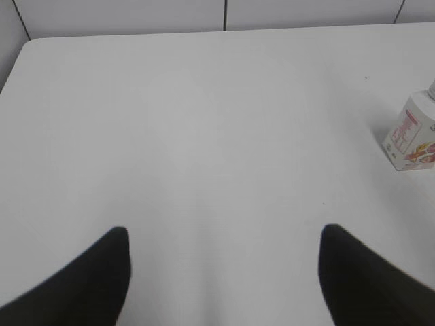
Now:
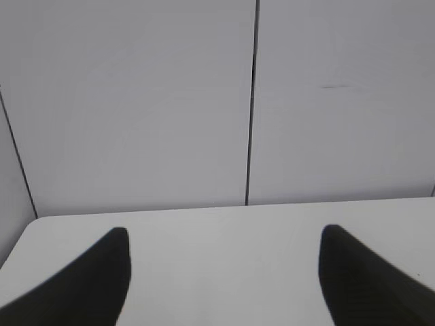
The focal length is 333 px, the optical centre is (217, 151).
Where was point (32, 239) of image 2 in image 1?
[30, 53]
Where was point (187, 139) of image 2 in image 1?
out of view
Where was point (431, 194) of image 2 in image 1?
[394, 21]
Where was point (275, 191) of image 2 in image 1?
[252, 16]
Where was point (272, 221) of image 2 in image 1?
[247, 41]
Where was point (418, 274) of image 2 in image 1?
[363, 76]
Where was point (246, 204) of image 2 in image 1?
[224, 29]
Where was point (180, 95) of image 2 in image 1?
out of view
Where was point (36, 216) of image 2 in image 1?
[28, 38]
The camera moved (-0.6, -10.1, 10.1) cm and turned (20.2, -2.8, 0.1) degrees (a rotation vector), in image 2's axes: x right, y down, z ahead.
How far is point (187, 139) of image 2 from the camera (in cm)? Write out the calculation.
Match in image 1: out of view, so can't triangulate
Depth by eye ≈ 58.6 cm
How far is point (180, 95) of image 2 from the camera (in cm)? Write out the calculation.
Match in image 1: out of view, so can't triangulate
Depth by eye ≈ 54.7 cm
